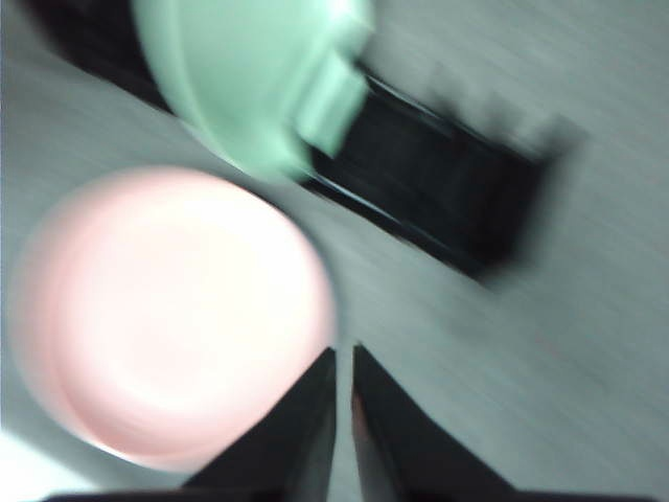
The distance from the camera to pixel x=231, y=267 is 37.5 centimetres.
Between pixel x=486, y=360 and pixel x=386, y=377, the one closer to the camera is pixel x=386, y=377.
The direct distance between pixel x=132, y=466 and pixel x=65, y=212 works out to 20.2 centimetres.
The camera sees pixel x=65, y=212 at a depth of 37.9 centimetres.
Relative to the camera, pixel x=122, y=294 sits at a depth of 36.1 centimetres.
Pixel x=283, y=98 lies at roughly 37.0 centimetres from the camera.
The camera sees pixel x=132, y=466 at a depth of 33.7 centimetres.
